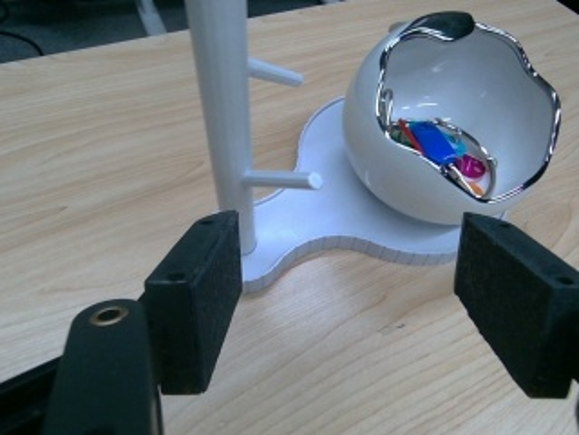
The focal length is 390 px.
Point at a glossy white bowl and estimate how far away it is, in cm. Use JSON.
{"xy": [447, 66], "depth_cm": 28.2}
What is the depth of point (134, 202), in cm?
27.6
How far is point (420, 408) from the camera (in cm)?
22.0
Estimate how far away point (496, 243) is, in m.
0.084
